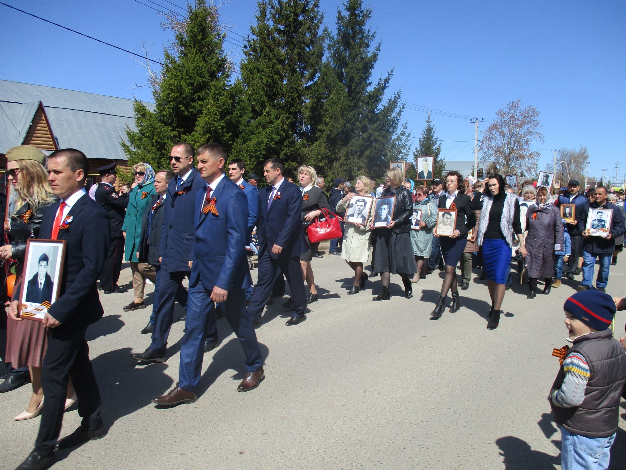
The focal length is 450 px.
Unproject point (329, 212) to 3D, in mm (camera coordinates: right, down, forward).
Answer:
(251, -334, 6656)

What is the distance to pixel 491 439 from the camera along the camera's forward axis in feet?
10.4

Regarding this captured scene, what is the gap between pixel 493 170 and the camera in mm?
8047

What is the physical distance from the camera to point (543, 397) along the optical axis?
12.6ft

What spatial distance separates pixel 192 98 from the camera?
36.8ft

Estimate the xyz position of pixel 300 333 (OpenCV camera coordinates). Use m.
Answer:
(-0.15, 1.19, 5.40)

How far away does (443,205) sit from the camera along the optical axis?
7.29m

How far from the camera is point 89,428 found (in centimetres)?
306

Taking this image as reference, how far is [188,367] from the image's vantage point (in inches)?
139

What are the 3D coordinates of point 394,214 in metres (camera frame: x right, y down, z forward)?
(1.30, -0.33, 7.12)

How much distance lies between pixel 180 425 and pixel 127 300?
4070 mm

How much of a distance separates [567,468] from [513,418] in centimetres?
114

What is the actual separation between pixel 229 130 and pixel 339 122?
8206 millimetres

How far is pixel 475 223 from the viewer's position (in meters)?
6.21

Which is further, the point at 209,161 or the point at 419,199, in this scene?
the point at 419,199

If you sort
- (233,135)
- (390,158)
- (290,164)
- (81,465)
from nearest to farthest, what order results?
(81,465)
(233,135)
(290,164)
(390,158)

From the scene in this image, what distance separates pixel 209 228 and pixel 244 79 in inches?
552

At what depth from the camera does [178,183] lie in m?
4.59

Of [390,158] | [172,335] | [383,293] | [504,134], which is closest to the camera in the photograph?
[172,335]

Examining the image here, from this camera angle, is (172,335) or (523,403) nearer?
(523,403)

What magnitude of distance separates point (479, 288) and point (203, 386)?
5881 millimetres

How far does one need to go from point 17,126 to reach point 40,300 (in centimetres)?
2068

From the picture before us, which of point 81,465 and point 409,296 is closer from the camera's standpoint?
point 81,465
